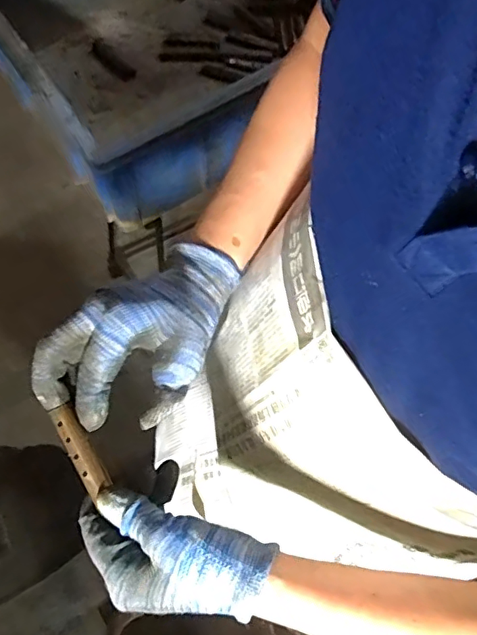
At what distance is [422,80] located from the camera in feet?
0.706

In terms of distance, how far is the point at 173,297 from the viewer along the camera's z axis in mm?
352

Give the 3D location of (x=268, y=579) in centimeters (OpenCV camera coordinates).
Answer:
(1.8, 15.3, 29.2)

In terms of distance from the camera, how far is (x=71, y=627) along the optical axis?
49.7cm

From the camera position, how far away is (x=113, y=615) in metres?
0.531

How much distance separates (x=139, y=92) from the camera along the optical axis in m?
0.847

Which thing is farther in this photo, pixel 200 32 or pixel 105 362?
pixel 200 32

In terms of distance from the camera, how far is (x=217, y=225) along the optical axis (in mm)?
392

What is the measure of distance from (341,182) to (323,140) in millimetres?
27

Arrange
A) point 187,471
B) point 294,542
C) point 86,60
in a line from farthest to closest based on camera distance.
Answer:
point 86,60, point 187,471, point 294,542

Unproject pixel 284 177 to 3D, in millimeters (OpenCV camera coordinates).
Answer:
(33, -97, 397)

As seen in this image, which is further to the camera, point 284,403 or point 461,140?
point 284,403

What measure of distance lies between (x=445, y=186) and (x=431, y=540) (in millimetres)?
286

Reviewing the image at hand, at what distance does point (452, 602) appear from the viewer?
0.980ft

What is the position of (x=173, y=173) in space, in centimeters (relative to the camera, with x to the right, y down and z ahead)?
(-8.1, -17.7, 71.0)

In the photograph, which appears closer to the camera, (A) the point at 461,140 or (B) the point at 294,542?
(A) the point at 461,140

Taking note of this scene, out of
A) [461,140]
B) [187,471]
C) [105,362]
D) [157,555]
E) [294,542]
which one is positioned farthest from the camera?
[187,471]

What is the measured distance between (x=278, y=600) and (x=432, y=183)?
0.765 ft

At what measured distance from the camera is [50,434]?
1342mm

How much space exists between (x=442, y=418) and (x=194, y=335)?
0.159 meters

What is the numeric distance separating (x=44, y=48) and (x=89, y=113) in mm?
111

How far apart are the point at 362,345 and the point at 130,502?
17.1cm

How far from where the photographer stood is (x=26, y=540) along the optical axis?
66.7cm
